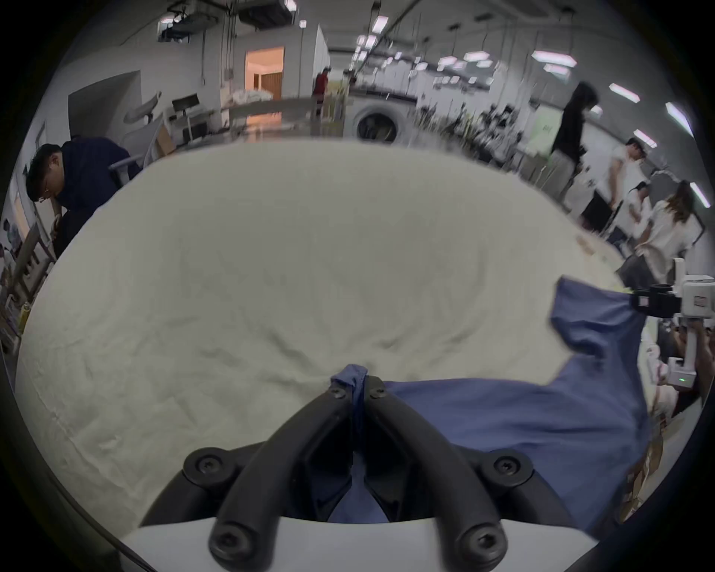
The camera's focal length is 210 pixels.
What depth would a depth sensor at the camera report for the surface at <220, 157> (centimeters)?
49.0 cm
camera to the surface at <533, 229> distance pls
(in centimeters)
42.7 cm
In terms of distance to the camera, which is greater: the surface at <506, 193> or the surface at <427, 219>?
the surface at <506, 193>
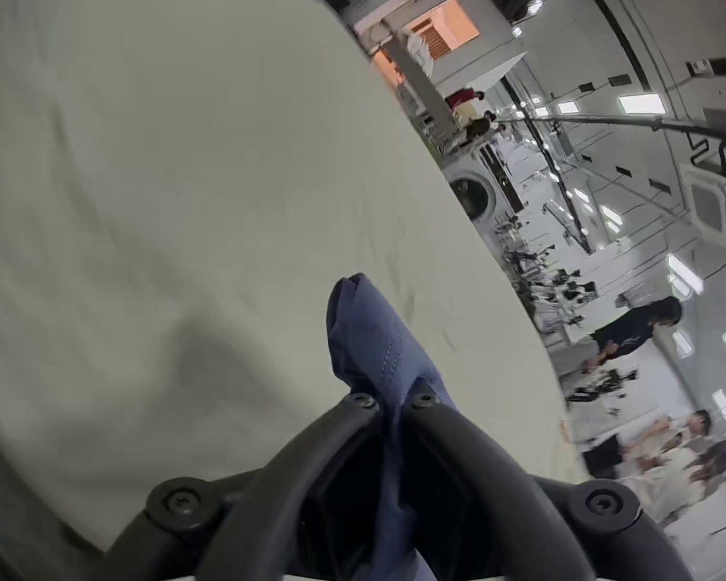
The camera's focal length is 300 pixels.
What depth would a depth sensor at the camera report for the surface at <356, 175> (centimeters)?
41.4 cm
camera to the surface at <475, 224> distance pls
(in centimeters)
215.6 cm
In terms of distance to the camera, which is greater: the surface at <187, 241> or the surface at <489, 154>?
the surface at <489, 154>
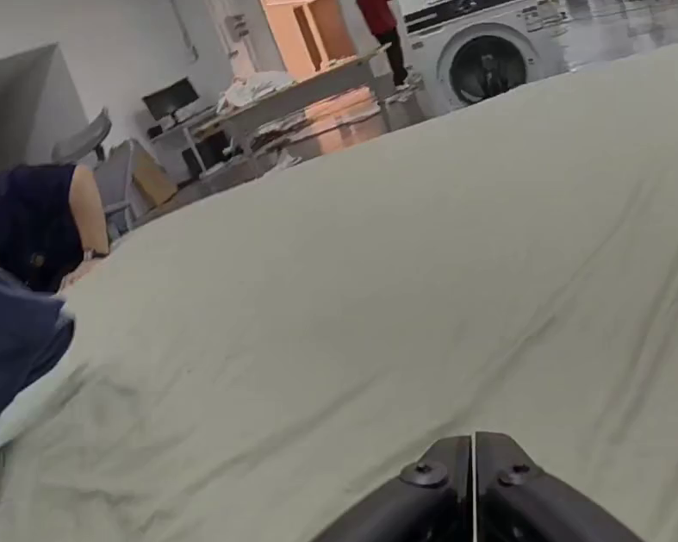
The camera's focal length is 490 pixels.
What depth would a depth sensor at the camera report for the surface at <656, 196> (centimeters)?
39.2 cm
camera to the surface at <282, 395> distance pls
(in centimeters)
41.7 cm
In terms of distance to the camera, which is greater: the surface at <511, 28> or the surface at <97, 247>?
the surface at <511, 28>
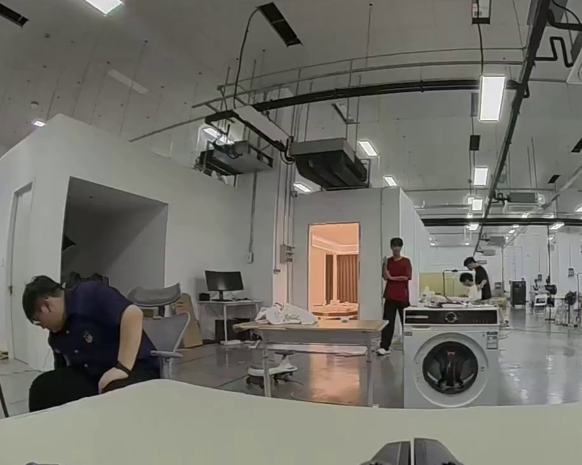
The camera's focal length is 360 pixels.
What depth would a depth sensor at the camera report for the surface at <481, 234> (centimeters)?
737.0 cm
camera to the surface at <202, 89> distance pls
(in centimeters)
786.0 cm
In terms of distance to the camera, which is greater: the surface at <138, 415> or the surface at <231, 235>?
the surface at <231, 235>
